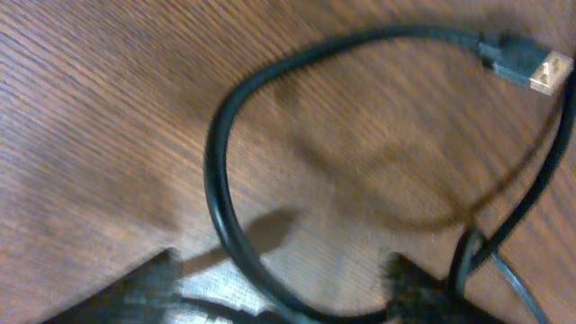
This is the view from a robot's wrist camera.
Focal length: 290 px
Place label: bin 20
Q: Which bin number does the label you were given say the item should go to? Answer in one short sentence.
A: The item should go to bin 20.
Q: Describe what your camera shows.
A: A black cable curves in a loose loop across a brown wood-grain surface, ending at the upper right in a connector with a shiny metal tip. Dark, blurry shapes that look like gripper fingers reach in from the bottom edge. The view is close up and quite blurry, with soft shadows under the cable.
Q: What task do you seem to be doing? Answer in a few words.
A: Handling a black cable
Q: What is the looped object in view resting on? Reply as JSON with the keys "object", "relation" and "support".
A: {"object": "black cable", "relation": "on", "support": "brown wood-grain surface"}
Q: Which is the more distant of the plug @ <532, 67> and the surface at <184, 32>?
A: the plug @ <532, 67>
